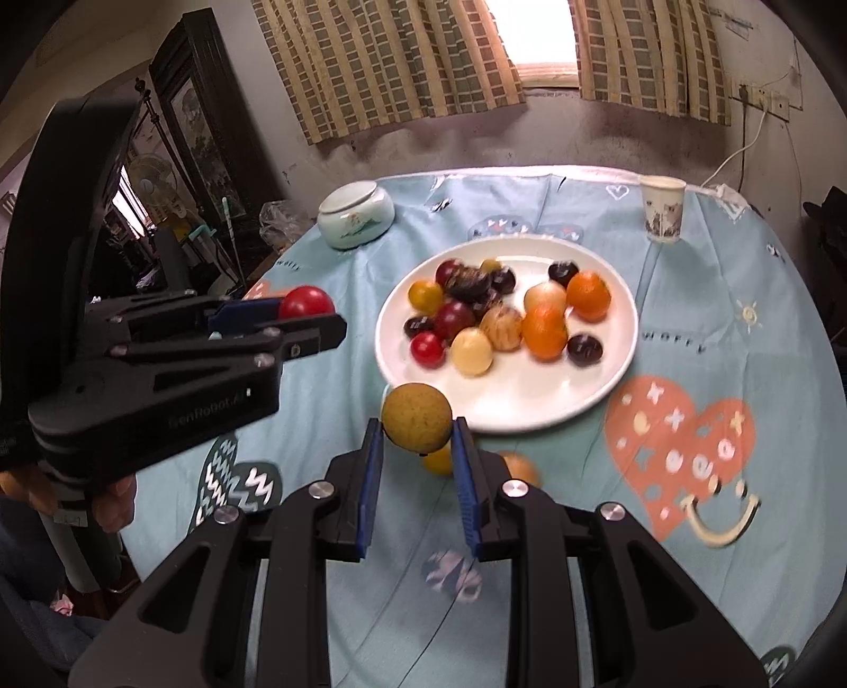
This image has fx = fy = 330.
To get the paper cup sliding toward the pale ceramic jar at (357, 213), which side of it do I hit, left or right, camera view?
Options: right | left
right
After rotating the image a quarter turn to the right, would the pale ceramic jar sit above or below the paper cup?
Options: below | above
above
Placing ten identical items end to end, which would make the shorter row: ten of the pale ceramic jar or the yellow-brown round fruit at (416, 412)?
Options: the pale ceramic jar | the yellow-brown round fruit
the yellow-brown round fruit
Relative to the pale ceramic jar, does the yellow-brown round fruit at (416, 412) belong to the foreground or the background of the shot?
Options: the background | the foreground
the foreground
Which of the yellow-brown round fruit at (416, 412) or the pale ceramic jar could be photographed in full against the smaller backdrop?
Options: the yellow-brown round fruit | the pale ceramic jar
the yellow-brown round fruit
